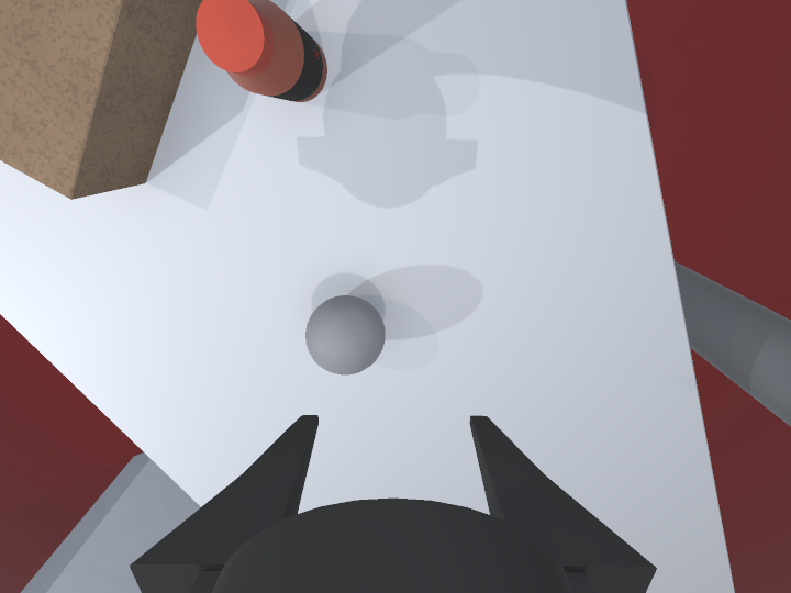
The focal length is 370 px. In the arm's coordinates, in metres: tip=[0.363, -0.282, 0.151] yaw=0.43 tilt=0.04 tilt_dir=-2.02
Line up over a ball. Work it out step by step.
Ball: pixel (345, 335)
Going straight down, the gripper lands at: (402, 253)
Offset right in the image ≈ -0.041 m
Offset up in the image ≈ -0.045 m
Image right, in the arm's axes = (cos(yaw), sin(yaw)) = (cos(0.43), sin(0.43)) = (0.909, 0.417)
Image up, in the arm's axes = (-sin(yaw), cos(yaw)) = (-0.417, 0.909)
Move = offset right × image right + offset up × image up = -0.041 × (0.909, 0.417) + (-0.045) × (-0.417, 0.909) = (-0.019, -0.058) m
New position = tip + move = (0.363, -0.282) + (-0.019, -0.058) = (0.344, -0.340) m
Length of the move = √((-0.019)² + (-0.058)²) = 0.061 m
Already lined up (within 0.02 m)? 0.061 ≥ 0.02, so no
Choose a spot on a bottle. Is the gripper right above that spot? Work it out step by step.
Bottle: pixel (262, 48)
Going straight down, the gripper lands at: (402, 253)
Offset right in the image ≈ -0.063 m
Offset up in the image ≈ 0.130 m
Image right, in the arm's axes = (cos(yaw), sin(yaw)) = (cos(0.43), sin(0.43)) = (0.909, 0.417)
Image up, in the arm's axes = (-sin(yaw), cos(yaw)) = (-0.417, 0.909)
Move = offset right × image right + offset up × image up = -0.063 × (0.909, 0.417) + 0.130 × (-0.417, 0.909) = (-0.111, 0.092) m
New position = tip + move = (0.363, -0.282) + (-0.111, 0.092) = (0.252, -0.190) m
Length of the move = √((-0.111)² + 0.092²) = 0.144 m
Lined up (within 0.02 m)? 0.144 ≥ 0.02, so no
